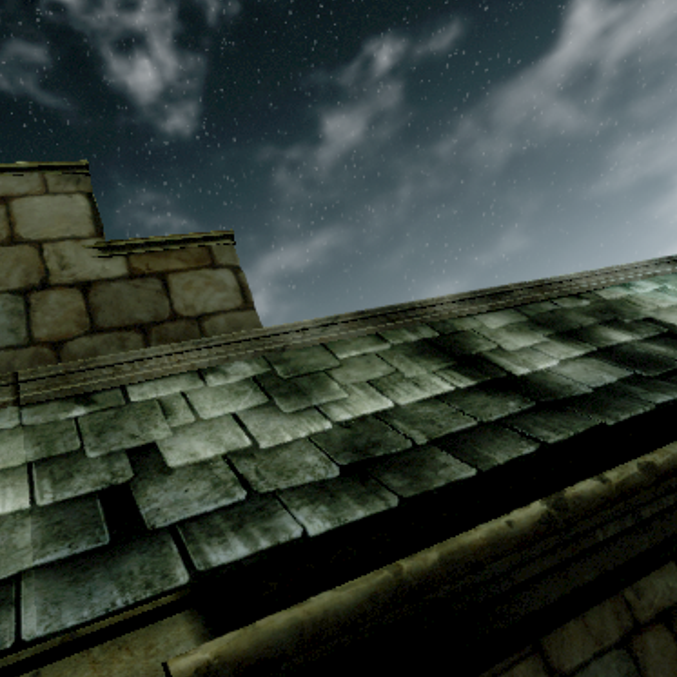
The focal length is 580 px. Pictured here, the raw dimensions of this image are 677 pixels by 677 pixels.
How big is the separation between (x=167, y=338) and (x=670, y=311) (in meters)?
4.10

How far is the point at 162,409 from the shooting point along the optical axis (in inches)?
128

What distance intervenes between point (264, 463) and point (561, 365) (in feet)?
7.14

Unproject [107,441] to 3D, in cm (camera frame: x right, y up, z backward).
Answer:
(-114, -51, -296)

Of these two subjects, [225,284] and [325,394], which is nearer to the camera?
[325,394]

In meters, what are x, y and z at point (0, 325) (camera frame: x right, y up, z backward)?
(-2.13, 0.08, -3.76)

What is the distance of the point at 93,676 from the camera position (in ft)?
5.91

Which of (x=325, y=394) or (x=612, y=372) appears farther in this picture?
(x=612, y=372)

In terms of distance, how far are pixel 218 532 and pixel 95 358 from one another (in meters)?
1.89

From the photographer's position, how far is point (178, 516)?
2.43m

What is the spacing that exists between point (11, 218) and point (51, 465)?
220 cm

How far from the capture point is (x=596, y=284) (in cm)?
531

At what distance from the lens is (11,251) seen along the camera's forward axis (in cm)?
402

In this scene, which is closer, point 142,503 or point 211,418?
point 142,503

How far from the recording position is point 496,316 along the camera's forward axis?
4565 mm

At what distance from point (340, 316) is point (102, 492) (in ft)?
7.59

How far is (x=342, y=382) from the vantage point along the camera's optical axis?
358 cm

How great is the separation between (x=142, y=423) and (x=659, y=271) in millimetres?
5144

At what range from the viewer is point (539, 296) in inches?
196

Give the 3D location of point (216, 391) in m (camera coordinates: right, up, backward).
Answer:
(-0.70, -0.31, -3.44)

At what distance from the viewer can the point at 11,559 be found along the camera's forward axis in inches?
87.3

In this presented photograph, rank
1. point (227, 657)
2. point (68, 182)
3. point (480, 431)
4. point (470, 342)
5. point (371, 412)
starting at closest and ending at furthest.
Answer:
point (227, 657) → point (480, 431) → point (371, 412) → point (470, 342) → point (68, 182)

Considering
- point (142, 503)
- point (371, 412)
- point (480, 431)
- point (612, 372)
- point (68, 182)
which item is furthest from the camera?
point (68, 182)
